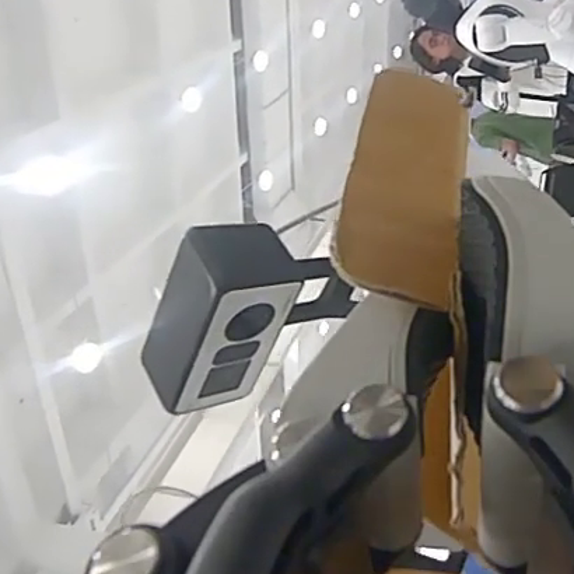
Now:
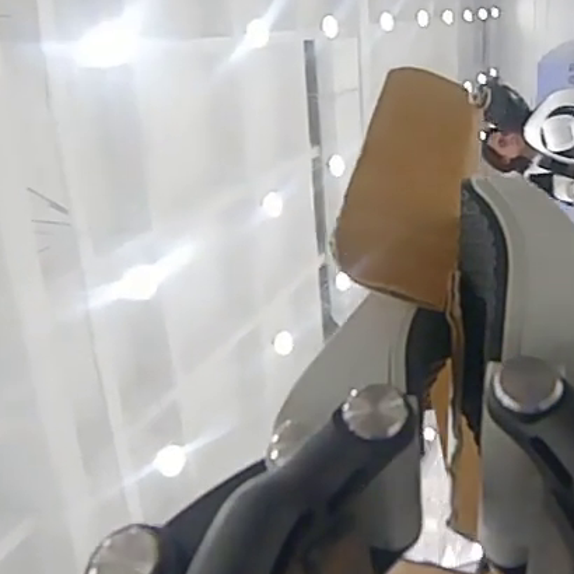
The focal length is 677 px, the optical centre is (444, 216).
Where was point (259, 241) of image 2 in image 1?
[177, 137]
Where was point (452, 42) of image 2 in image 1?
out of view
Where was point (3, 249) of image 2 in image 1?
out of view
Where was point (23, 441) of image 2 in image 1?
out of view
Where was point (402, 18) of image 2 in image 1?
out of view
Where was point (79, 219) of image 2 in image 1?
out of view
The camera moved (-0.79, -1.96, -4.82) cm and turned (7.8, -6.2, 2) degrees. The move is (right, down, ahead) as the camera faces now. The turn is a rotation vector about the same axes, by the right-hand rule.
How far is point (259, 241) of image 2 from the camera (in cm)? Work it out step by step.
Match in image 1: (177, 137)
Lens distortion: too large to triangulate
Depth by eye ~ 527.7 cm
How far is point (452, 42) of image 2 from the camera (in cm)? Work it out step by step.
Match in image 1: out of view, so can't triangulate
Depth by eye ~ 730.0 cm
